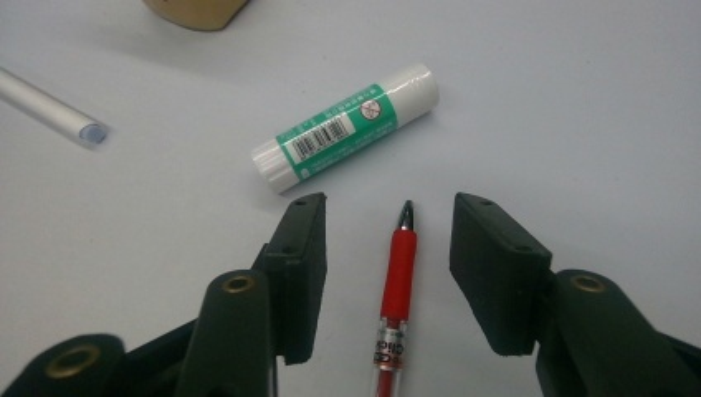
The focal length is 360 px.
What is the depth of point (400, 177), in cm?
18.1
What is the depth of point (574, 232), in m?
0.159
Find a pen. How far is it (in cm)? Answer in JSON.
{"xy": [399, 265], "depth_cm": 15.4}
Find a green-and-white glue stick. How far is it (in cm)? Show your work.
Location: (346, 126)
Opposite edges: (261, 174), (434, 79)
Apparent span = √((434 − 261)² + (174 − 79)²) = 197 px
Actual span ≈ 9.6 cm
Distance from the camera = focal length × actual span / apparent span = 360 × 9.6 / 197 = 17.5 cm
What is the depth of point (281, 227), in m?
0.086
